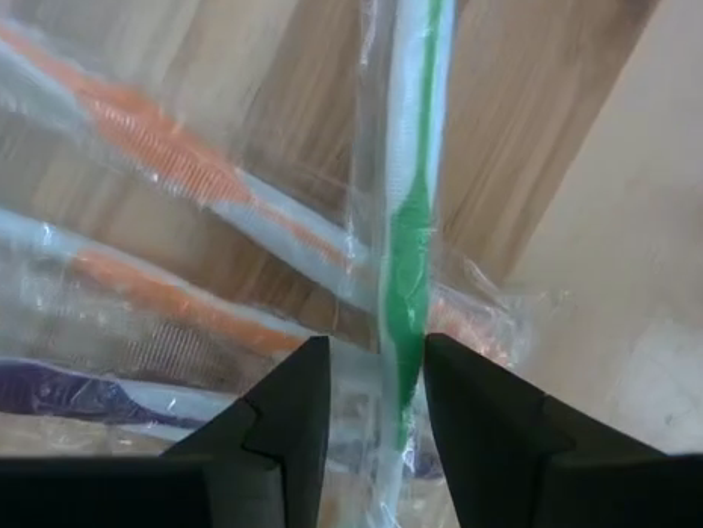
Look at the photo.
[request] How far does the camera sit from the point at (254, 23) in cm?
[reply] Roughly 10.8cm.
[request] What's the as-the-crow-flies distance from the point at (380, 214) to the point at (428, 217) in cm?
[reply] They're about 1.1cm apart.
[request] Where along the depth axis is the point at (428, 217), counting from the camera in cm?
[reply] Around 11.3cm.
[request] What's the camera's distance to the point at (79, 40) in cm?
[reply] 10.3cm, roughly.
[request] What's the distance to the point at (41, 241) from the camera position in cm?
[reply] Depth: 10.6cm.
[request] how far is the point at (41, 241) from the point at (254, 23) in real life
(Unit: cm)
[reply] ~6.8cm
